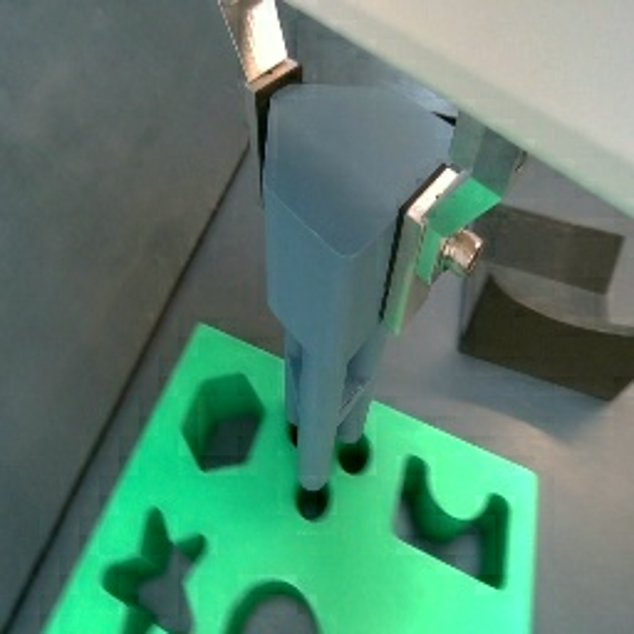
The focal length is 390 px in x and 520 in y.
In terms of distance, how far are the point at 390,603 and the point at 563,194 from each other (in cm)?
35.8

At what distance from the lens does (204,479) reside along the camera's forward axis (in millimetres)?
226

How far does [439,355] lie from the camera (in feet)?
1.036

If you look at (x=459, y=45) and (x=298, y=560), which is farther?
(x=298, y=560)

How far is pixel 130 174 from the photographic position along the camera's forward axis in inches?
12.82

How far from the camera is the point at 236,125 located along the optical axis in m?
0.433

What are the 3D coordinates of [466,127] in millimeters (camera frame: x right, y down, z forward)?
(41, -38, 100)

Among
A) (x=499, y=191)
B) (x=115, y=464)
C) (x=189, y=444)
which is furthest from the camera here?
(x=115, y=464)

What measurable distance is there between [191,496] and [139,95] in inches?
10.49

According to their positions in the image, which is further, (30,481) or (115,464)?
(115,464)

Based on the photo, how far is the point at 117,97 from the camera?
32.2cm

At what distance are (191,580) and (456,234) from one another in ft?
0.600

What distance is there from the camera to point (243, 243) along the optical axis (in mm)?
372

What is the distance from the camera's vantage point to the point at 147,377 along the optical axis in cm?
31.1

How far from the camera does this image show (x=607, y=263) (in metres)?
0.325

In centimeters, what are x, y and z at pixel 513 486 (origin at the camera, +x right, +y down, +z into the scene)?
(11.7, 7.2, 22.0)

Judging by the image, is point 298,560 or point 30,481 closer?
point 298,560

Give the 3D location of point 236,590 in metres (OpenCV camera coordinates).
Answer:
(-0.038, 0.106, 0.200)

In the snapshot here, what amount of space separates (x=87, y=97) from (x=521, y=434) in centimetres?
38.5

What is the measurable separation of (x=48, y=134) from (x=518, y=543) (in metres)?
0.366

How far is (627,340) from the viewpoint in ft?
0.832

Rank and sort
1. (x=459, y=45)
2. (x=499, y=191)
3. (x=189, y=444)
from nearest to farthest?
(x=459, y=45), (x=499, y=191), (x=189, y=444)

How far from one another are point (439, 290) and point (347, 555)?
0.662 ft
